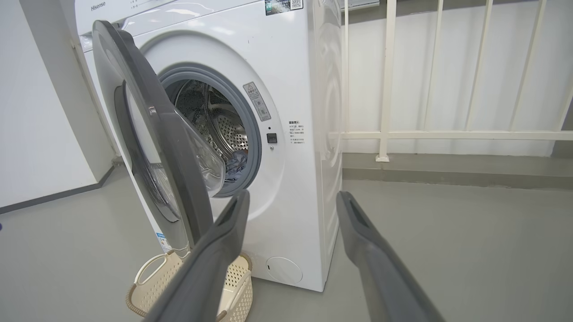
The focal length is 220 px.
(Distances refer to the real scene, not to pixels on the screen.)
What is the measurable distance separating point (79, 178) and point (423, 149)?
2062 mm

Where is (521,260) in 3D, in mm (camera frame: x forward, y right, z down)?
(590, 681, 291)

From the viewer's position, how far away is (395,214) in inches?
33.94

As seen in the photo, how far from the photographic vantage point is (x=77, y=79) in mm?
1298

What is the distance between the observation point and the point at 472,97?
937 millimetres

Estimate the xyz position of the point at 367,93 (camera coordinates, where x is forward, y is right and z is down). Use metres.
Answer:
(1.056, 0.398, -0.323)

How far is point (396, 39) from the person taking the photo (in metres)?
0.974

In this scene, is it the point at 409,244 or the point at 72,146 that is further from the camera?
the point at 72,146

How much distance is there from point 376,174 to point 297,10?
35.88 inches

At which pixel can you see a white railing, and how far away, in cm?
(385,80), 94.8 cm

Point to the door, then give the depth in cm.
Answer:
(179, 179), 24.6 cm

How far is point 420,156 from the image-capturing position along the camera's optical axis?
1.159m

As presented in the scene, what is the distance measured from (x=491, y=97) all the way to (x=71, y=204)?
2.284m

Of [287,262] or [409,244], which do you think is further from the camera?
[409,244]

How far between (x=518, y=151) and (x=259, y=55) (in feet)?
4.471

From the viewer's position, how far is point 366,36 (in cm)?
97.1

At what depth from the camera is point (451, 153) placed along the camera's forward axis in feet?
3.703

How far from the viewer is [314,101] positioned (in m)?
0.399
